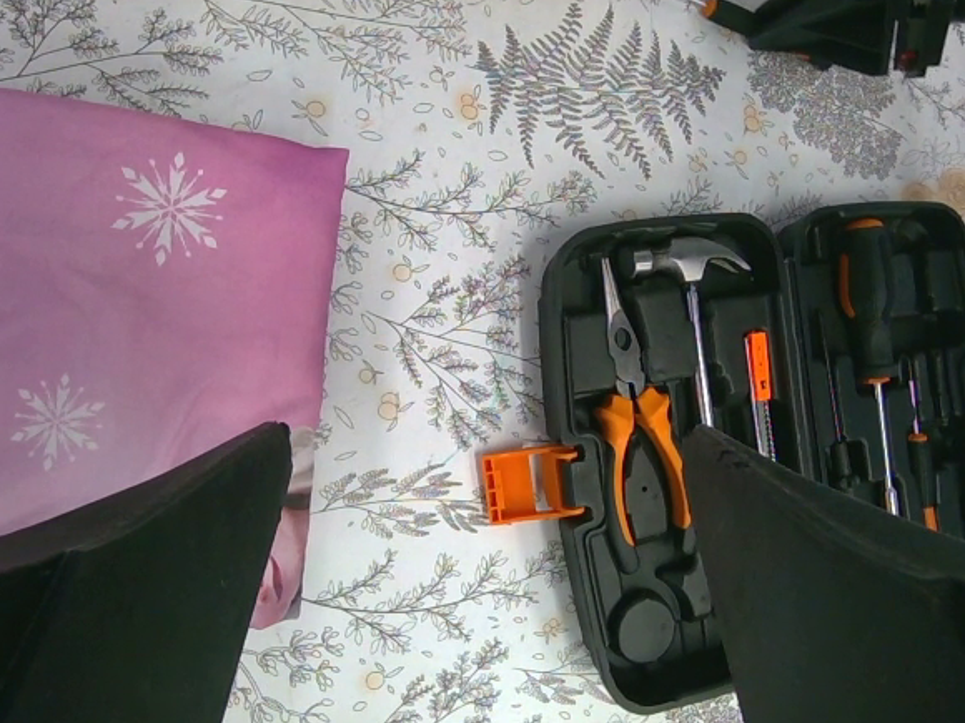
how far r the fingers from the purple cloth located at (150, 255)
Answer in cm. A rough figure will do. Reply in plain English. Close to 18 centimetres.
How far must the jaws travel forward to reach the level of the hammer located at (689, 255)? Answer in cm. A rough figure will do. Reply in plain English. It's 19 centimetres.
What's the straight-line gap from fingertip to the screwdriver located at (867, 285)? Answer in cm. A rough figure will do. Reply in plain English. Something like 33 centimetres.
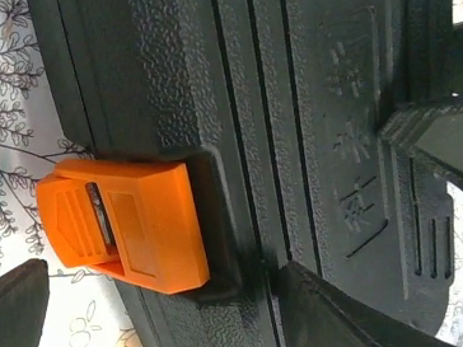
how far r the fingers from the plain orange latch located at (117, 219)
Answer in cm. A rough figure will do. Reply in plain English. Close to 2 centimetres.
